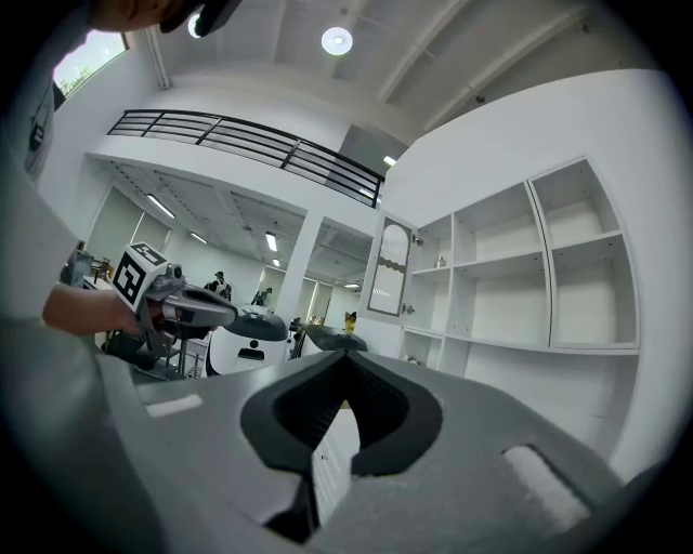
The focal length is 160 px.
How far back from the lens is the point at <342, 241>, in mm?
2709mm
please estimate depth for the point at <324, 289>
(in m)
5.954m
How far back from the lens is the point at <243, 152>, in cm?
183.4cm
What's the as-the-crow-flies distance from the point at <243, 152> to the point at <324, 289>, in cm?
480.3cm
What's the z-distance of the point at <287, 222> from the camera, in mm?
2744mm
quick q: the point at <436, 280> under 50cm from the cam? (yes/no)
no
